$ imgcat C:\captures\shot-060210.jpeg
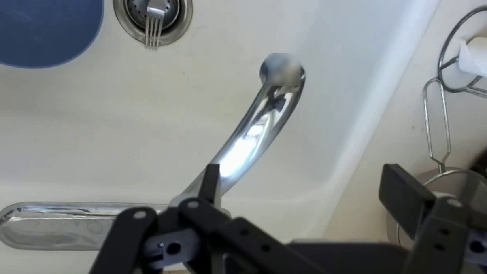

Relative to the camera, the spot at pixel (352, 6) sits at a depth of 497 mm.
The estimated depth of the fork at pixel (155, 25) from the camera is 466 mm.
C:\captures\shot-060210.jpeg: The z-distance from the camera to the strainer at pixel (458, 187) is 559 mm.
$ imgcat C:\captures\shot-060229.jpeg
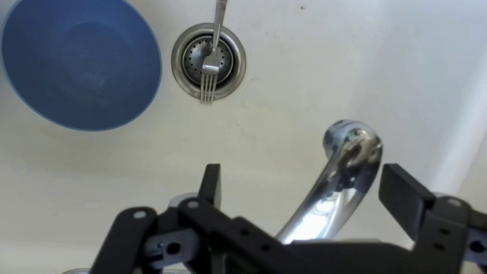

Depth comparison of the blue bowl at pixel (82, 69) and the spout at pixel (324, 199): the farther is the blue bowl.
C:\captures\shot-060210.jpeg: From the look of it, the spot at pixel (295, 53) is 544 mm from the camera.
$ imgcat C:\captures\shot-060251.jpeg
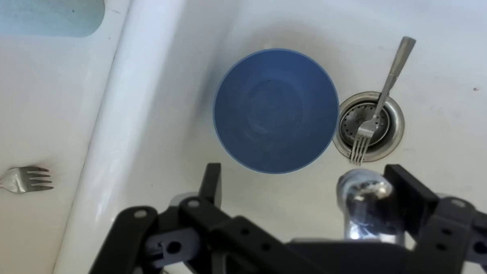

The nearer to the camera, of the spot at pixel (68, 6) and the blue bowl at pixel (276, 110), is the spot at pixel (68, 6).
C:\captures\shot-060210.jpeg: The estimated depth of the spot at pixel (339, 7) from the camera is 507 mm.
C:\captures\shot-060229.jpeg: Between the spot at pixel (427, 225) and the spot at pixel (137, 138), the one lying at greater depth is the spot at pixel (137, 138).
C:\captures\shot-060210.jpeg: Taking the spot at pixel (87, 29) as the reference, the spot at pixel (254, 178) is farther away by 66 mm.
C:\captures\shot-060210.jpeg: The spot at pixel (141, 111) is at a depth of 488 mm.
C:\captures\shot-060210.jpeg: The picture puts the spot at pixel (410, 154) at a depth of 511 mm.
